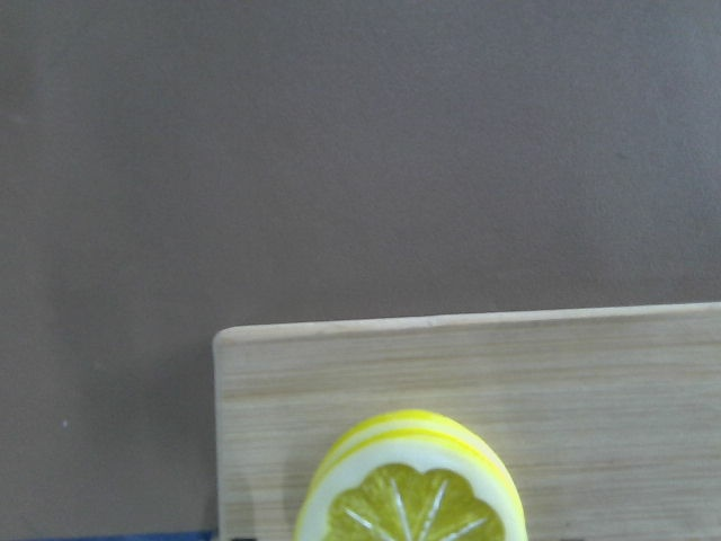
Operator: Find the depth of the surface at [468, 200].
Robot: about 6.7 in
Operator: depth of the surface at [665, 321]
Robot: about 5.9 in
Operator: The surface at [641, 49] vs the surface at [696, 476]: is the first one farther from the camera?
Robot: yep
Operator: Is the camera closer to the surface at [478, 404] than to the surface at [345, 79]?
Robot: yep
Operator: 9.4 in — is the surface at [588, 38] closer than that to the camera?
Robot: yep
Operator: Length of the straight line joining the surface at [478, 404] and the surface at [641, 49]?
Robot: about 5.0 in
